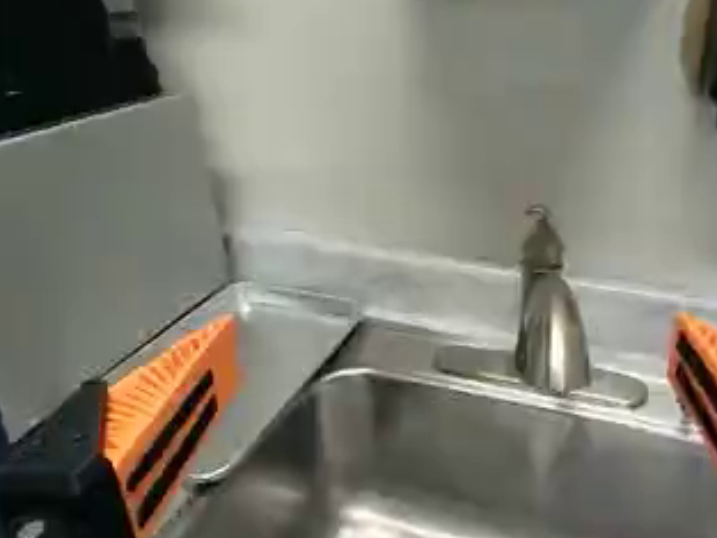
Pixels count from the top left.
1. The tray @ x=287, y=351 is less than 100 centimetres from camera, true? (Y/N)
Y
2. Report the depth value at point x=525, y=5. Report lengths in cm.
57.5 centimetres
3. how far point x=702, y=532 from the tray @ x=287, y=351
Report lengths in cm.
52.0 centimetres
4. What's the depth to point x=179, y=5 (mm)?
779 millimetres
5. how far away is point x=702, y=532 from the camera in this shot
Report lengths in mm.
576 millimetres
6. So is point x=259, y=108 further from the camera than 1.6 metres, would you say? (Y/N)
N
